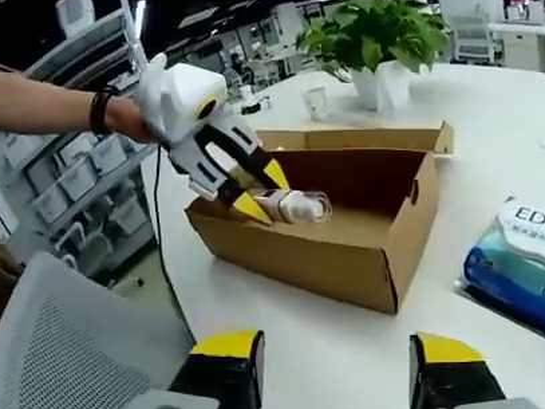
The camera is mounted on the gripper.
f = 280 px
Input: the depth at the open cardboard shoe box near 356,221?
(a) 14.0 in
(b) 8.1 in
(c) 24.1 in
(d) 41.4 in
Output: a
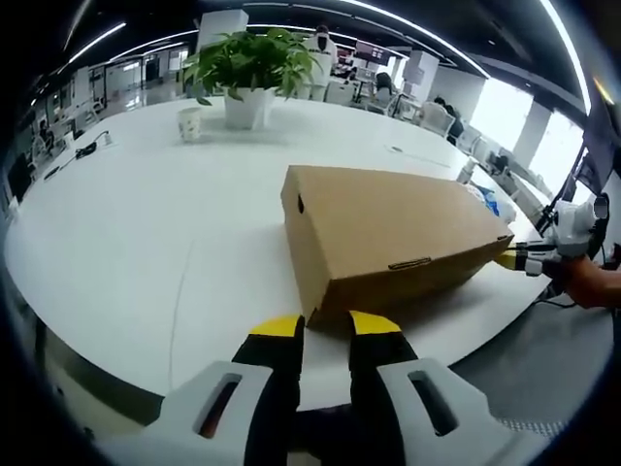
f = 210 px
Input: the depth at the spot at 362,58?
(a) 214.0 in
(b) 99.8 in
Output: b
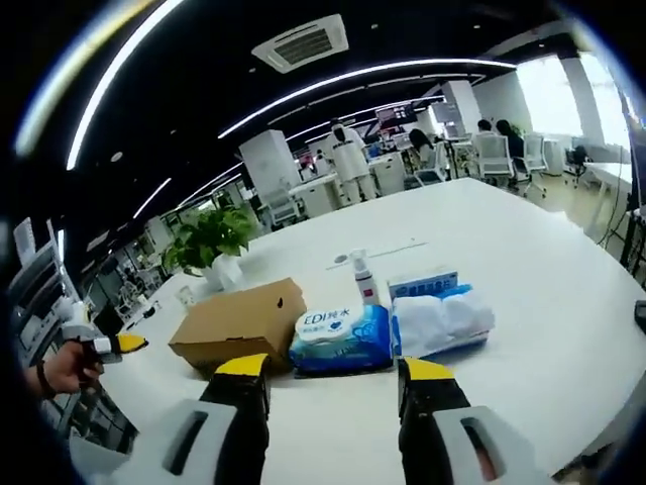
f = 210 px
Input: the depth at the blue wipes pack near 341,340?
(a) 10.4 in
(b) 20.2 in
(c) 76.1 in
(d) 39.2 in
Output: a
